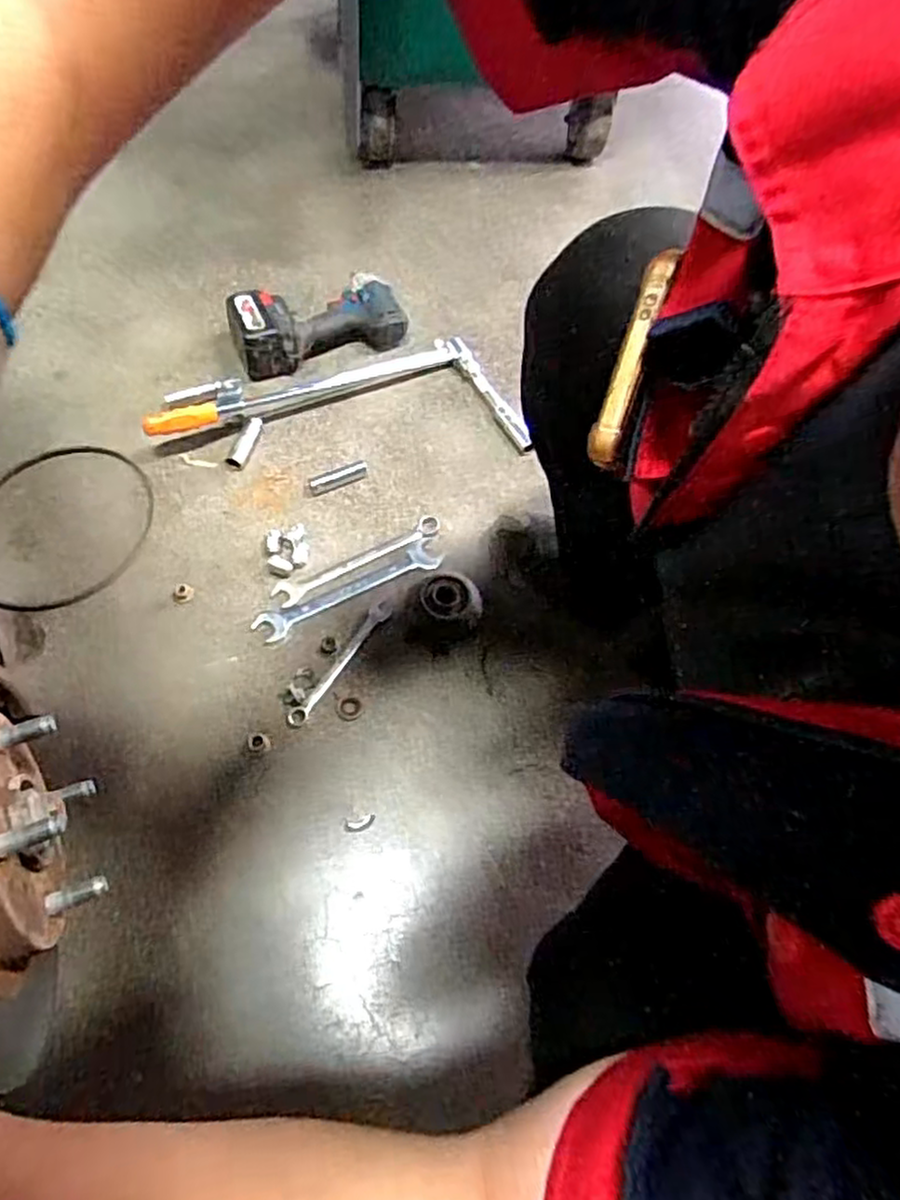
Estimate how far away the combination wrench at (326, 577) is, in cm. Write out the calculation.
Opposite edges: (275, 597), (439, 525)
Actual size across the line of sight ≈ 22.6 cm
Size in the image = √((439 − 275)² + (597 − 525)²) = 179 px
Focal length ≈ 710 px
Depth = focal length × actual size / size in the image = 710 × 22.6 / 179 = 89.6 cm
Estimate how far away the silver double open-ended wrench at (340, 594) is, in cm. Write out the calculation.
Opposite edges: (252, 631), (431, 547)
Actual size across the line of sight ≈ 24.3 cm
Size in the image = √((431 − 252)² + (631 − 547)²) = 198 px
Depth = focal length × actual size / size in the image = 710 × 24.3 / 198 = 87.1 cm
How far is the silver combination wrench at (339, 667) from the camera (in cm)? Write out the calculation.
Opposite edges: (387, 599), (286, 723)
Actual size across the line of sight ≈ 18.5 cm
Size in the image = √((387 − 286)² + (723 − 599)²) = 160 px
Depth = focal length × actual size / size in the image = 710 × 18.5 / 160 = 82.1 cm
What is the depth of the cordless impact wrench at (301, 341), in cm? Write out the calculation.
Opposite edges: (233, 341), (400, 305)
Actual size across the line of sight ≈ 25.6 cm
Size in the image = √((400 − 233)² + (341 − 305)²) = 171 px
Depth = focal length × actual size / size in the image = 710 × 25.6 / 171 = 106.3 cm
